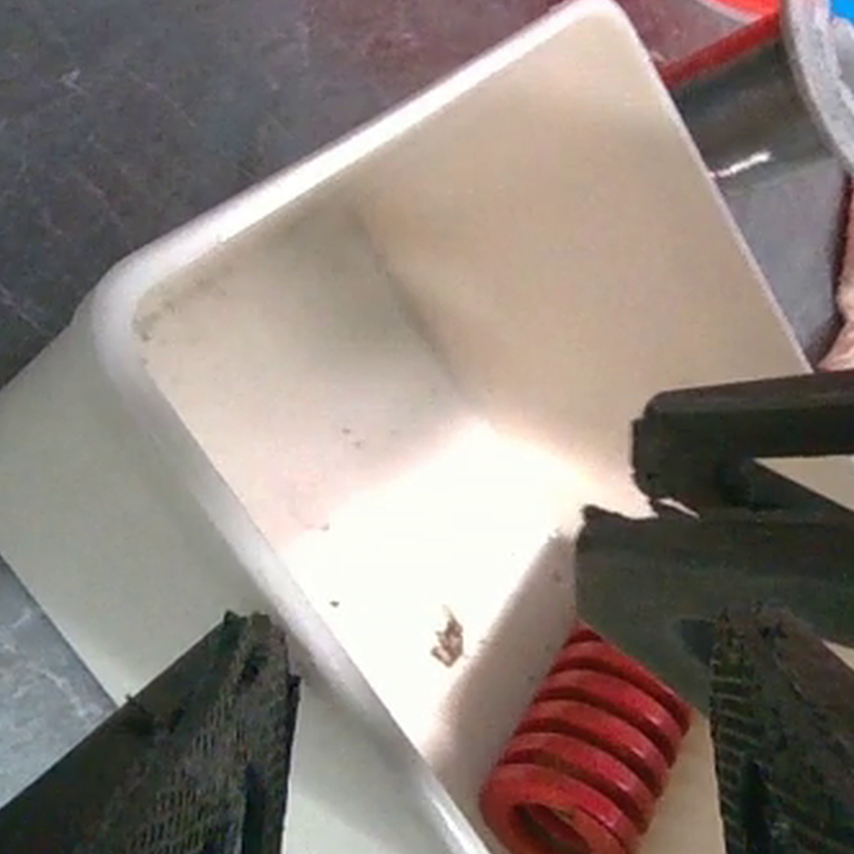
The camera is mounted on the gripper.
Operator: Would a move to the left bring the gripper in line with the white bin at (227, 281)? Write 1 for yes and 0 for no.
Robot: 1
Operator: Would a move to the left bring the gripper in line with the red coil spring at (585, 760)? Write 1 for yes and 0 for no.
Robot: 0
Operator: What's the along-axis gap between the gripper tips and the red coil spring at (585, 760) in millimetres?
Robot: About 57 mm
Operator: For the white bin at (227, 281), give the up-or-down offset from the gripper's boresight in the wrist image. Measure in millimetres.
Robot: 8 mm up
